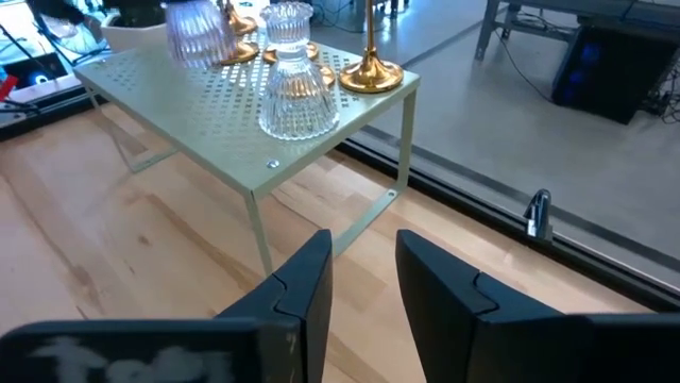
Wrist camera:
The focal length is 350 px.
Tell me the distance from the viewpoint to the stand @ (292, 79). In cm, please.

Approximately 26.7 cm.

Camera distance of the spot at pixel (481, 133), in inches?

Approximately 80.3 in.

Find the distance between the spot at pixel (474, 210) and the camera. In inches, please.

Approximately 16.2 in.

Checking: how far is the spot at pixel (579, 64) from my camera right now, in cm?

Approximately 204.6 cm.

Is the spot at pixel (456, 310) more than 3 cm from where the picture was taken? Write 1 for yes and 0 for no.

1

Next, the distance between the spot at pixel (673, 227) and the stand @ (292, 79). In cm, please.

Approximately 194.5 cm.

